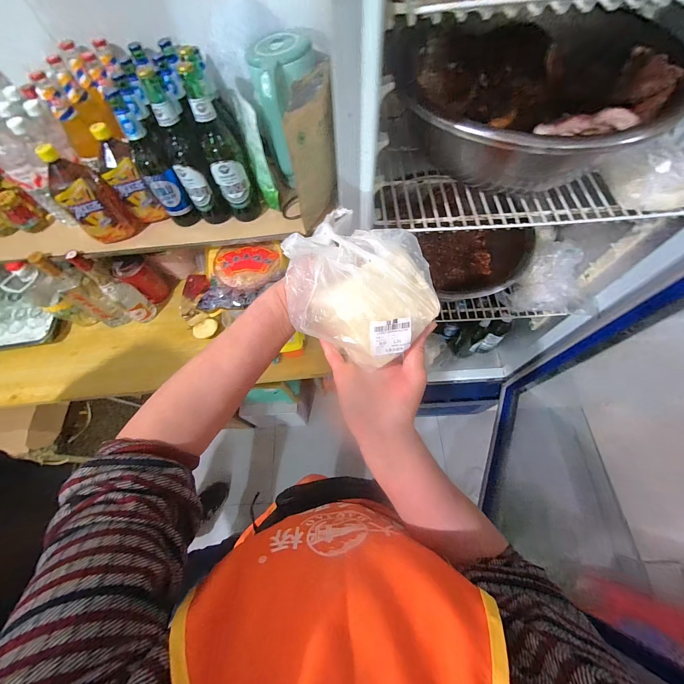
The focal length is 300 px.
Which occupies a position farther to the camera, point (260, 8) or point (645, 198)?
point (260, 8)

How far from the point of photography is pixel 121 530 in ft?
0.745

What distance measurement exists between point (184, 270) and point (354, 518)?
94.0 cm

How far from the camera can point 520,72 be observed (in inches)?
17.49

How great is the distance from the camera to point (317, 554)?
0.939 feet

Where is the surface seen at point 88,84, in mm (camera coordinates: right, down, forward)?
(-545, -555, 646)

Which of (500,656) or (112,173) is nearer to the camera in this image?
(500,656)

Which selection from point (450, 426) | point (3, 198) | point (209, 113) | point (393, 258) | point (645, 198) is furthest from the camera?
point (450, 426)

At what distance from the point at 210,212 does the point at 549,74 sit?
67.8 centimetres

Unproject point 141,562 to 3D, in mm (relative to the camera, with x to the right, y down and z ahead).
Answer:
(-145, 159, 218)

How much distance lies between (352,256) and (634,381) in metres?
1.606

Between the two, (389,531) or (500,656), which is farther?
(389,531)

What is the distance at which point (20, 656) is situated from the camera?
0.161 meters

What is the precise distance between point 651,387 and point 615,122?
1.366m

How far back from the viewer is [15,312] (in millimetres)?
900

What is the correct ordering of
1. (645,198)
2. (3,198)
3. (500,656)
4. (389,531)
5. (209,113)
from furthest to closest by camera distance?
(3,198)
(209,113)
(645,198)
(389,531)
(500,656)

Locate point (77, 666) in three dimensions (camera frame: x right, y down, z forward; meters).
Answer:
(-0.144, 0.176, 0.163)

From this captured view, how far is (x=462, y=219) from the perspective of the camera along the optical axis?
18.08 inches

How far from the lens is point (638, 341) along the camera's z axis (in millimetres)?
1208

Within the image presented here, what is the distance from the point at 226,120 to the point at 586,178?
2.290 ft

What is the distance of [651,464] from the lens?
4.301ft

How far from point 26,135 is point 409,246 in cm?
80.2

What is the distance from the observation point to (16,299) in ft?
2.996
